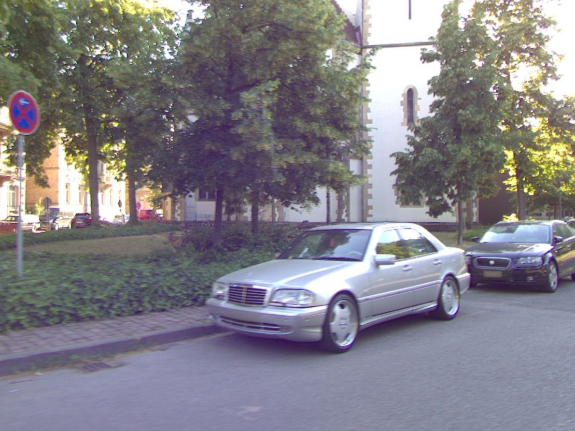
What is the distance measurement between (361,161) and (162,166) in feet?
85.1

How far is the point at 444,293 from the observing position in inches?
311

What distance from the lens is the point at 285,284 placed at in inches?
225

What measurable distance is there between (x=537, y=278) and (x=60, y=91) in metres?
23.2

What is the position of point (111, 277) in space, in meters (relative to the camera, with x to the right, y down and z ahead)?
(-2.63, 0.89, 7.35)

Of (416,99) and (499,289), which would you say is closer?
(499,289)

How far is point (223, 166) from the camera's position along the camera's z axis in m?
10.1

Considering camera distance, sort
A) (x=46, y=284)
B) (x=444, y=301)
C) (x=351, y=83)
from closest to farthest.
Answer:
(x=46, y=284) → (x=444, y=301) → (x=351, y=83)

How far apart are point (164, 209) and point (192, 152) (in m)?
33.9

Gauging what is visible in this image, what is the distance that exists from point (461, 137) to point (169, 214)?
84.3 feet

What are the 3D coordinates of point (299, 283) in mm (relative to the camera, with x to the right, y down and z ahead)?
(112, 707, 5680)

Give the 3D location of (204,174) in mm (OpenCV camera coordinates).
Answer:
(-1778, -833, 10707)

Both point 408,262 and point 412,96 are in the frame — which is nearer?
point 408,262

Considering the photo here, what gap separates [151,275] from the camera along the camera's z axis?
772 cm

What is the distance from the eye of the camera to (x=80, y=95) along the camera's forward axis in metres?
25.8

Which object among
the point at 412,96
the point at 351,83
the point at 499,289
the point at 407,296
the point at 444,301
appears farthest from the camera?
the point at 412,96

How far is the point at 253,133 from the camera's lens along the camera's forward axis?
8934mm

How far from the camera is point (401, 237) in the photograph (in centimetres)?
737

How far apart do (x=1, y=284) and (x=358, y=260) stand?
457cm

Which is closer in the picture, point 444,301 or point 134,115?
point 444,301

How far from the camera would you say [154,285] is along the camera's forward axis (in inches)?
300

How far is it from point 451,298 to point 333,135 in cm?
441

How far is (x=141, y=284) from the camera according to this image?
7.45 metres
